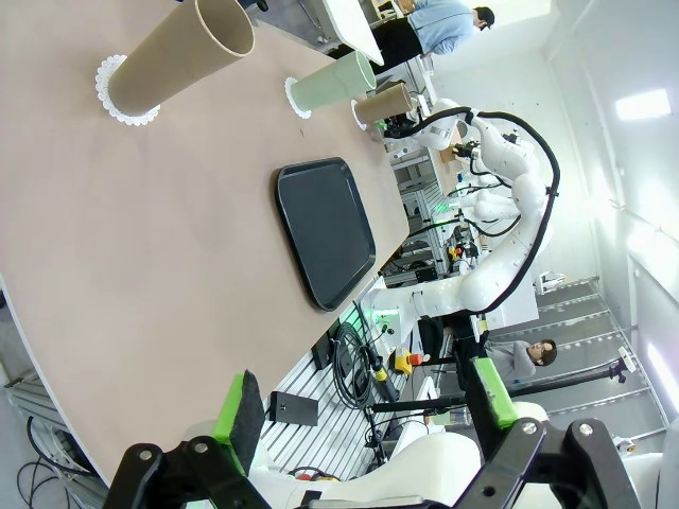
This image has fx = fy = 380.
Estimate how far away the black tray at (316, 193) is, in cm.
74.0
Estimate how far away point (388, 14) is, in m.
3.345
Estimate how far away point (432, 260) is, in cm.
269.8
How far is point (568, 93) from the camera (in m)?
3.801
